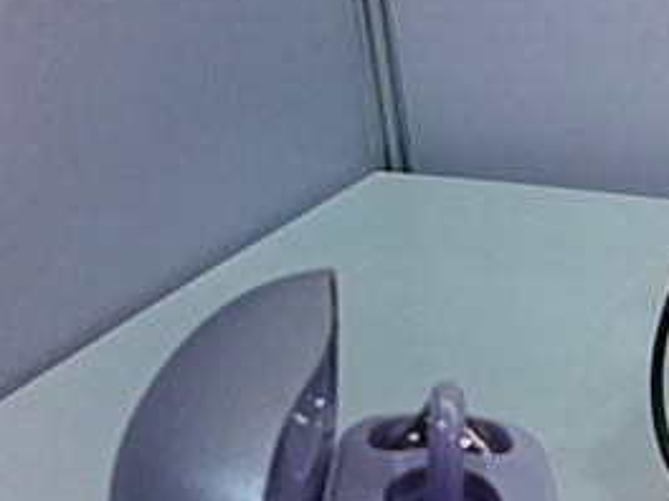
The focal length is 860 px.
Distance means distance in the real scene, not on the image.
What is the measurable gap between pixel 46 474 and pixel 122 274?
0.239 meters

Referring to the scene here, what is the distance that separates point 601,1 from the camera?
822 mm

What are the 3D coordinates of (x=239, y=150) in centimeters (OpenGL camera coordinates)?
(-9.5, 9.9, -84.9)

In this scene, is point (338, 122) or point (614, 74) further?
point (338, 122)

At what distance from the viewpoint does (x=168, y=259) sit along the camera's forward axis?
0.789 meters

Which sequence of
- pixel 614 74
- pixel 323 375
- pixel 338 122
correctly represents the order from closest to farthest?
pixel 323 375, pixel 614 74, pixel 338 122

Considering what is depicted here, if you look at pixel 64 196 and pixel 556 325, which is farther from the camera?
pixel 64 196

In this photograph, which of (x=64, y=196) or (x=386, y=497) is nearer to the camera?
(x=386, y=497)

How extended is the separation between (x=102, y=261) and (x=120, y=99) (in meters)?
0.139

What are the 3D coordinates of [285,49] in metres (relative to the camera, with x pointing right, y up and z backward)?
(-0.053, 0.209, -0.881)

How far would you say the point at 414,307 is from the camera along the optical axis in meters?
0.681

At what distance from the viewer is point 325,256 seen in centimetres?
80.3

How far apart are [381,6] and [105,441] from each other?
61.8 cm

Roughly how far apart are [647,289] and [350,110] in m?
0.453

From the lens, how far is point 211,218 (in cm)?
82.8

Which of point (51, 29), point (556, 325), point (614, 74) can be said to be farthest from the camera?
point (614, 74)

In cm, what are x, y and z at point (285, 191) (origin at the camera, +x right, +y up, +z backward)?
(-5.2, 6.3, -91.0)

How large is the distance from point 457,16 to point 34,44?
48.3cm

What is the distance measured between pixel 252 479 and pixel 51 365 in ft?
2.187

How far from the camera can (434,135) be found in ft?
3.347

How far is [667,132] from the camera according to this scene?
0.835m

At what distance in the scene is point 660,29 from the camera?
796mm

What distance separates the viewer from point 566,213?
80.8 centimetres
